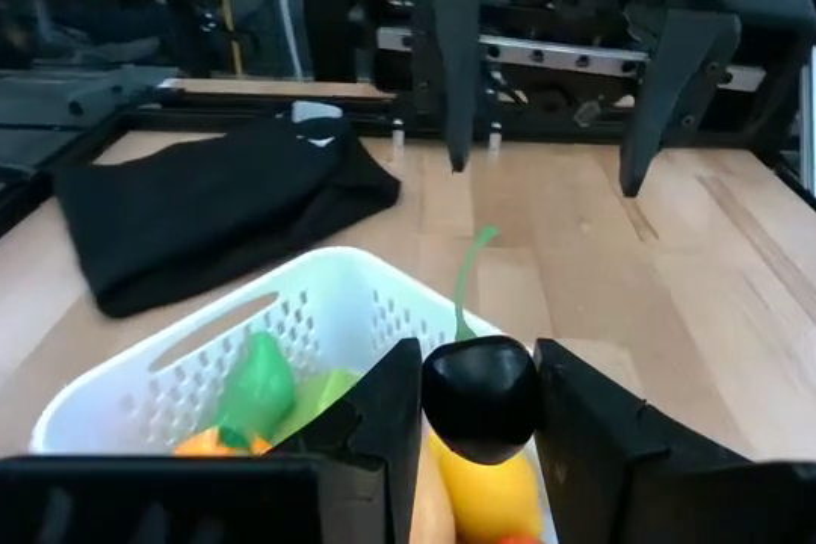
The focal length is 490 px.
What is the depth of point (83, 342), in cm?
30.6
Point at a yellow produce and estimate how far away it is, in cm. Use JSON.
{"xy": [494, 496], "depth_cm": 19.5}
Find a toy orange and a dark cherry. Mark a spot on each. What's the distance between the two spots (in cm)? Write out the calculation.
Toy orange: at (215, 443), depth ≈ 18.1 cm
Dark cherry: at (481, 380), depth ≈ 8.3 cm
Gap in the image plane ≈ 10.0 cm
Depth gap = 18.1 − 8.3 = 9.8 cm
Distance = √(gap in the image plane² + depth gap²) = √(10.0² + 9.8²) = 14.0 cm
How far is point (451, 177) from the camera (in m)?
0.49
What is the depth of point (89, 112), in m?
2.56
